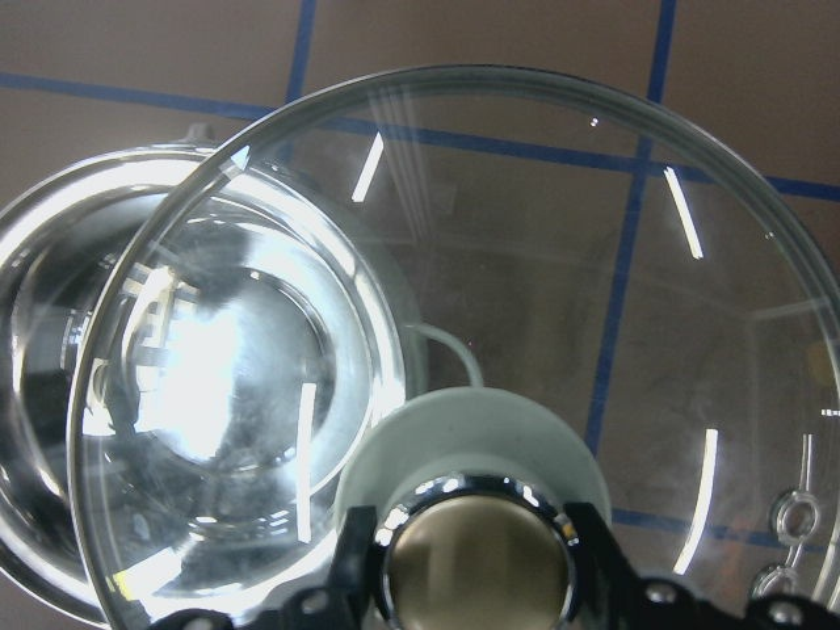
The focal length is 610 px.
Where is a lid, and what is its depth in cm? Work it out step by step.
Position in the image: (66, 230)
Opposite edges: (15, 579), (111, 154)
Size in pixels = √((111 − 15)² + (579 − 154)²) = 436 px
Real size ≈ 21.6 cm
Distance from the camera = focal length × real size / size in pixels = 610 × 21.6 / 436 = 30.2 cm
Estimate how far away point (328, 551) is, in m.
0.266
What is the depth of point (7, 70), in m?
0.427
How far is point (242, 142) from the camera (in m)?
0.189
